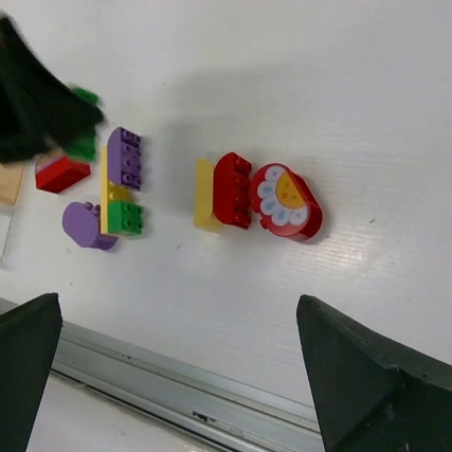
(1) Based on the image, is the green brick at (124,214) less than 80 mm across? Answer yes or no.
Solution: Yes.
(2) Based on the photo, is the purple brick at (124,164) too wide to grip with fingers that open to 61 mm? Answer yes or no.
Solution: No.
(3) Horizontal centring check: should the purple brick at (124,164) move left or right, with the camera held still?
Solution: Right.
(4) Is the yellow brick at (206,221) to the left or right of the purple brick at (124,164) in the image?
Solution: Right.
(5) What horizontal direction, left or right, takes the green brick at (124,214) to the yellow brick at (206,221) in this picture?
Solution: Right.
